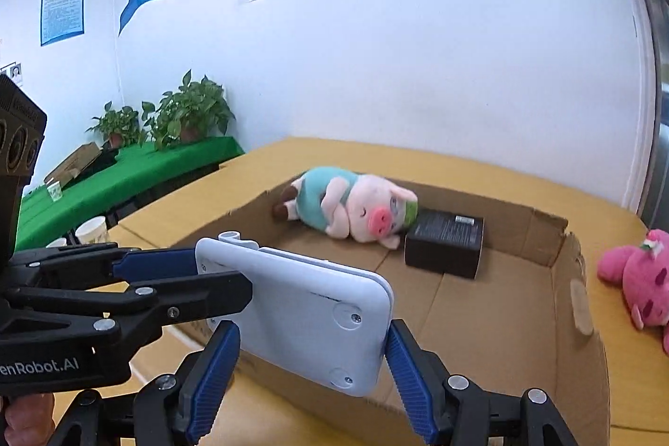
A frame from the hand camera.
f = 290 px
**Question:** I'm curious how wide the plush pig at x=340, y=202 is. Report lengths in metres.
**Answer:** 0.096

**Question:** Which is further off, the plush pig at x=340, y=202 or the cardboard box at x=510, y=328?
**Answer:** plush pig

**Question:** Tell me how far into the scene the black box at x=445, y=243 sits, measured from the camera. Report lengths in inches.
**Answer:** 12.8

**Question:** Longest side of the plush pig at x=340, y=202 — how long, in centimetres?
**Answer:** 19.1

